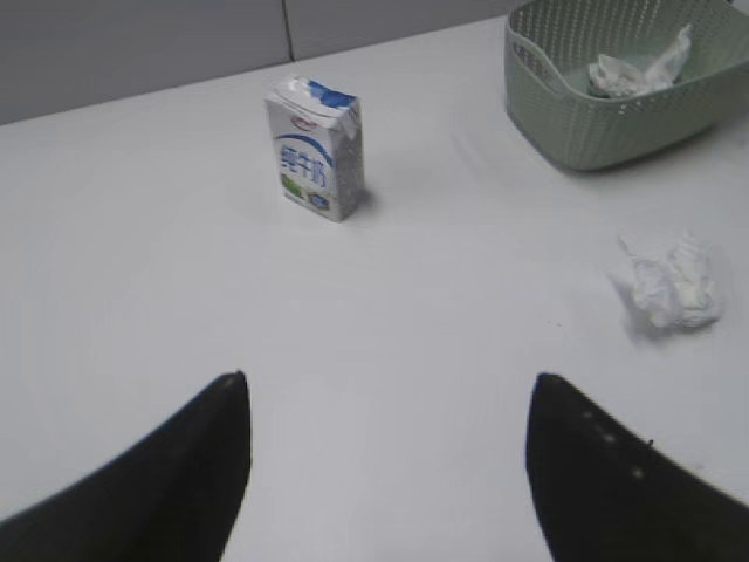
The gripper should point straight at the milk carton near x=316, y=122. How far must it move in each in-plane direction? [cm] Don't use digits.

Five centimetres left / two centimetres up

How far is it, along the gripper's heading, from the fingertips to the basket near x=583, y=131? [cm] Don't use digits.

Thirty-six centimetres

How much does the wrist need to advance for the fingertips to be even with the milk carton? [cm] Don't use digits.

Thirty-one centimetres

Tell me whether the basket sits left of the fingers. True or false?

False

